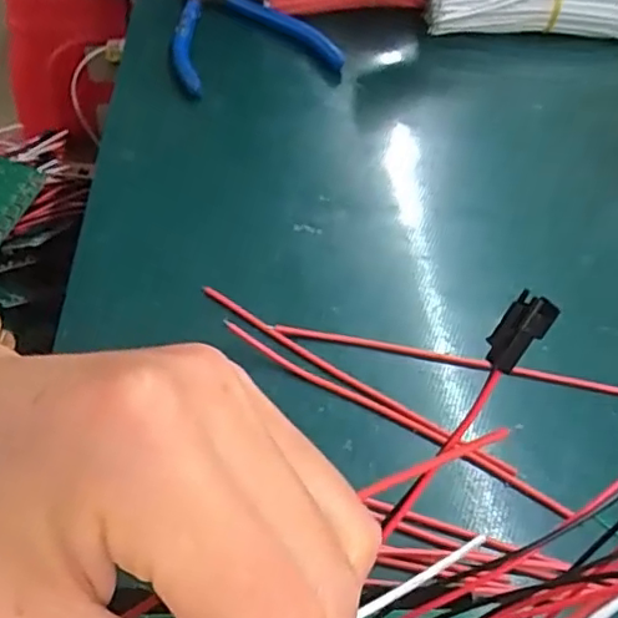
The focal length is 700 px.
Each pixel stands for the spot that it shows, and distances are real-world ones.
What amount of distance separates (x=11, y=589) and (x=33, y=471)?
0.020 metres

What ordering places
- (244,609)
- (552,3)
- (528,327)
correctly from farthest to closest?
(552,3)
(528,327)
(244,609)

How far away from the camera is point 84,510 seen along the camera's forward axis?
10.2cm

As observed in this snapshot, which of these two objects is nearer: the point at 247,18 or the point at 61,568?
the point at 61,568

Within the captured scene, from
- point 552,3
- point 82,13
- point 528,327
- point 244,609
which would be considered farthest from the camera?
point 82,13

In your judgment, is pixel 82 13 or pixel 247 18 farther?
pixel 82 13

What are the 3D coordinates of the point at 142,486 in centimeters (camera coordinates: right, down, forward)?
(-2.4, 2.6, 10.1)

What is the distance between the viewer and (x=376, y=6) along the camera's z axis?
0.488 m

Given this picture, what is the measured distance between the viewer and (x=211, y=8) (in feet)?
1.582

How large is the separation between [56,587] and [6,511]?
1.5cm

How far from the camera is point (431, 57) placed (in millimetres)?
451

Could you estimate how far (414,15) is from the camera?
48.0 cm

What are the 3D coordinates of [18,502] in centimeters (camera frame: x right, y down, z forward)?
(-4.4, 2.9, 10.5)

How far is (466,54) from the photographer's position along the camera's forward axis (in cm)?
46.1

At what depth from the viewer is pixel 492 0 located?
1.439 ft

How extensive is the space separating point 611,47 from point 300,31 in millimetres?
204

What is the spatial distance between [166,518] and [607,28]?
1.546 ft

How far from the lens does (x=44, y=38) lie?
1.288m

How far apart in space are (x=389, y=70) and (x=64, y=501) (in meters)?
0.392

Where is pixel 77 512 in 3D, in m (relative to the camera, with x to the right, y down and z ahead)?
(-0.034, 0.030, 0.103)

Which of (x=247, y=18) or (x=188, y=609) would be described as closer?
(x=188, y=609)

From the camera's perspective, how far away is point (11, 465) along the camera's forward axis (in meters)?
0.104
